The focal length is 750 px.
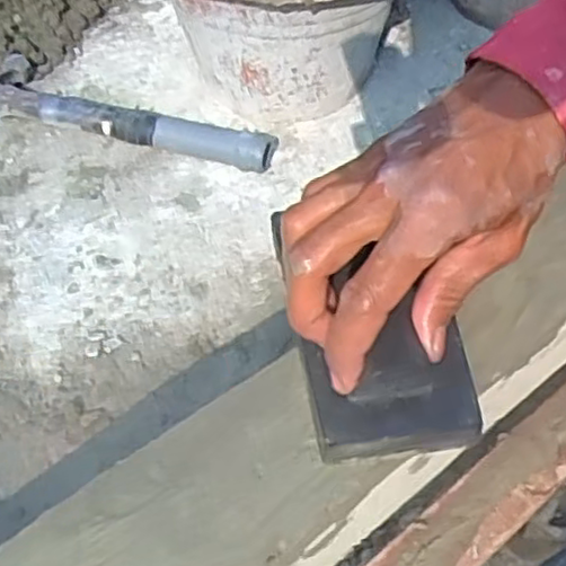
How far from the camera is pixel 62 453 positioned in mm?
464

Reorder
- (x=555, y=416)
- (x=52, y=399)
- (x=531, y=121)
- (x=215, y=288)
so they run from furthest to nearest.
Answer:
(x=215, y=288)
(x=52, y=399)
(x=555, y=416)
(x=531, y=121)

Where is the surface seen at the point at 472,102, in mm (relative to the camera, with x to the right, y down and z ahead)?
(84, -80, 324)

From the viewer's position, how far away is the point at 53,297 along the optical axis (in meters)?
0.541

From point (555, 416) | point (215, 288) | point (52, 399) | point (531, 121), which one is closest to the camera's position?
point (531, 121)

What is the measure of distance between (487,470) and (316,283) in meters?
0.147

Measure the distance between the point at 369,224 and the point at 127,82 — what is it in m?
0.445

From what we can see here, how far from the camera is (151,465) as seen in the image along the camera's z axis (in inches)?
13.25

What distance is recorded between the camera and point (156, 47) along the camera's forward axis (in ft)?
2.398

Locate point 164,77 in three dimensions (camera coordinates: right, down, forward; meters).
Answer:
(-0.111, -0.193, 0.698)

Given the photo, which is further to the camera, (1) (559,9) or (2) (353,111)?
(2) (353,111)

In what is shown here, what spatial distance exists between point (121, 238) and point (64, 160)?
10.3 cm

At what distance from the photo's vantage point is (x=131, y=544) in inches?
12.36

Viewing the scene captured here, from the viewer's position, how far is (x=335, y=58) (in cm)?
59.1

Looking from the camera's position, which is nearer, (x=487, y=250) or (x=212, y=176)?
(x=487, y=250)

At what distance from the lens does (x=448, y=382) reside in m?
0.339

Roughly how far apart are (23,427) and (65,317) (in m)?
0.086

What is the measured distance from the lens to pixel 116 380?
49.5 centimetres

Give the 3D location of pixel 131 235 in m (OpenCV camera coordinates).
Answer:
(-0.116, -0.037, 0.576)

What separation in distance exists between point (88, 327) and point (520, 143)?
329 millimetres

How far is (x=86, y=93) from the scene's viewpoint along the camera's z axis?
0.685m

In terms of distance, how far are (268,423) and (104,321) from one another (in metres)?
0.216
